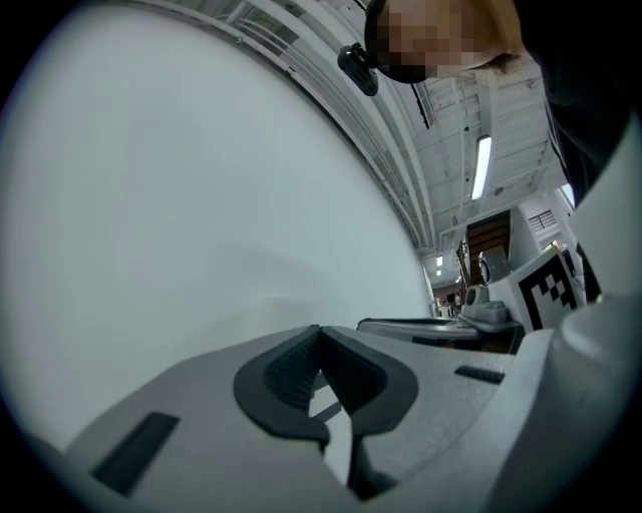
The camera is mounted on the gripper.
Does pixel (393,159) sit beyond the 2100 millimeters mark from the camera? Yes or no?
no
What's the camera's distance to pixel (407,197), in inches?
74.1 inches
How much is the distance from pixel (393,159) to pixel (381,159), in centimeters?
13.4 centimeters
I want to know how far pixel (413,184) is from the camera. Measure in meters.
1.667 meters
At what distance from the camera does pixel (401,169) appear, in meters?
1.389 meters
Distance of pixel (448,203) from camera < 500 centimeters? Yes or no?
yes
